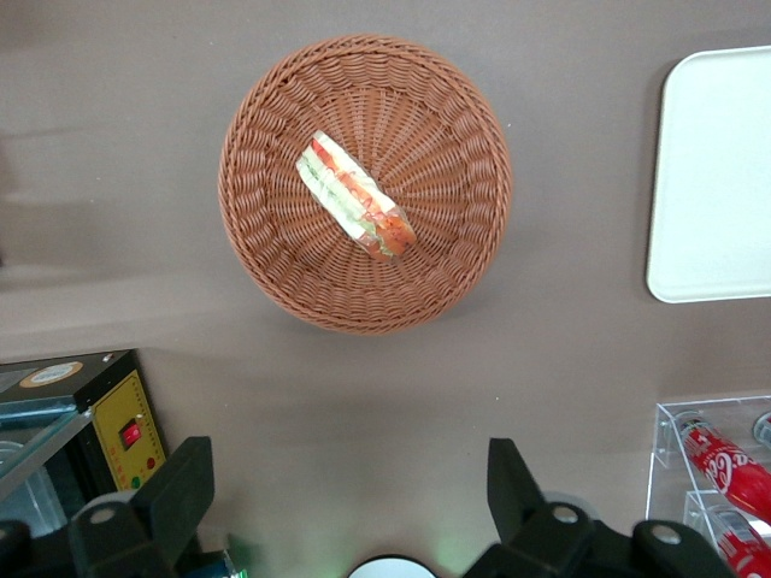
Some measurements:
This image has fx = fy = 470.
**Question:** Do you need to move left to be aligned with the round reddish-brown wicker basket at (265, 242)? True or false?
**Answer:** true

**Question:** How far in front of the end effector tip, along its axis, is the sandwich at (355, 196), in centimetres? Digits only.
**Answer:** 26.9

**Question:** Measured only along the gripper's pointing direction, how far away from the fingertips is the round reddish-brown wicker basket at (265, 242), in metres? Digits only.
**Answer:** 0.360

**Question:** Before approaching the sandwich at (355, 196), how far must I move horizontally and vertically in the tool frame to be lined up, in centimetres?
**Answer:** 1.5 left / 9.6 up

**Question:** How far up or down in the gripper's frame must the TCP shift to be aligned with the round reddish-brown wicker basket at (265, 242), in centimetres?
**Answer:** 5.1 up

